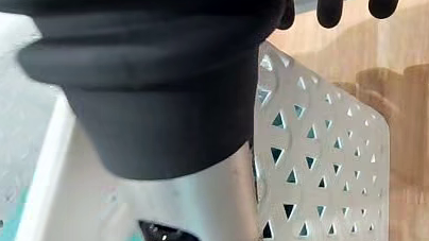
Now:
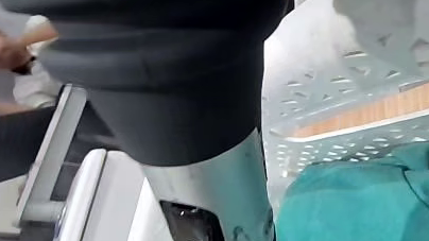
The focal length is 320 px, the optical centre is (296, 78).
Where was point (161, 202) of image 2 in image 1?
on the gripper
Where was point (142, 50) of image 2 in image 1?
on the gripper
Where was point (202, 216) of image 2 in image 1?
on the gripper
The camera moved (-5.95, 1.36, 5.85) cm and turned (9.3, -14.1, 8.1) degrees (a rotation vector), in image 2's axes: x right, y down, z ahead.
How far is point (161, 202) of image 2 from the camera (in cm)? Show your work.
In image 1: it moves with the camera, so can't triangulate
Depth by eye ≈ 6.6 cm
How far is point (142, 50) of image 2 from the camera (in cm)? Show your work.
In image 1: it moves with the camera, so can't triangulate
Depth by eye ≈ 4.9 cm
